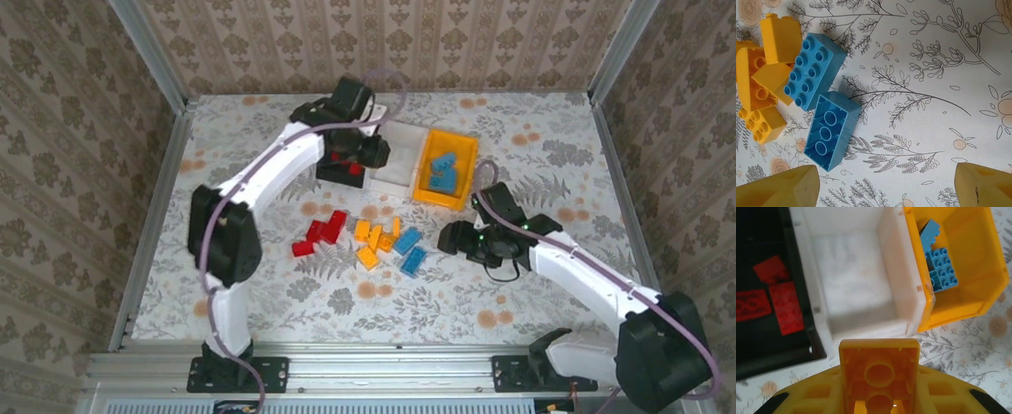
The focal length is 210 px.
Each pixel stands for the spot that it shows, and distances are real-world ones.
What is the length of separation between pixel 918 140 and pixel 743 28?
0.232m

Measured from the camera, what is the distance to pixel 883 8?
157 millimetres

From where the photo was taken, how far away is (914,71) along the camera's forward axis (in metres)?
0.156

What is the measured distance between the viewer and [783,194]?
0.069 m

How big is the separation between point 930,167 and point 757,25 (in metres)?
0.229

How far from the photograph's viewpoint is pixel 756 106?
0.221m

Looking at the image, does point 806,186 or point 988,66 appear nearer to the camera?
point 806,186

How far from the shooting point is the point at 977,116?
14.1 centimetres

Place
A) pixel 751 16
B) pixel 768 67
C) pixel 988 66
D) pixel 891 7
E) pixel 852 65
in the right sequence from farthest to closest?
pixel 751 16
pixel 768 67
pixel 852 65
pixel 891 7
pixel 988 66

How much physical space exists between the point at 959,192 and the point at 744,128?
0.933ft

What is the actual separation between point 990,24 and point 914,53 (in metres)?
0.053

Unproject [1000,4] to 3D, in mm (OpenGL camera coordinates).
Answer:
(77, 60, -120)

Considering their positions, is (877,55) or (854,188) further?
(854,188)

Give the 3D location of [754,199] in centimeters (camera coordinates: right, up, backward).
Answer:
(-4.1, -3.2, -7.4)

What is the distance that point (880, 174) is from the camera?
0.192 metres

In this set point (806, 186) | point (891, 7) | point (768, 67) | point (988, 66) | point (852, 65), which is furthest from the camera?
point (768, 67)

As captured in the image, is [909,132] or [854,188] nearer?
[909,132]

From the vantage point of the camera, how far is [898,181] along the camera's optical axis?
184mm

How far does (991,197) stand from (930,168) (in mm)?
106

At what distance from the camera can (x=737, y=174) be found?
316 millimetres

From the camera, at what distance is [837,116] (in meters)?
0.175

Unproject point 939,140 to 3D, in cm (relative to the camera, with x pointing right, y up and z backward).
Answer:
(5.0, -2.8, -15.8)

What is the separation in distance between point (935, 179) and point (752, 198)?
0.433ft
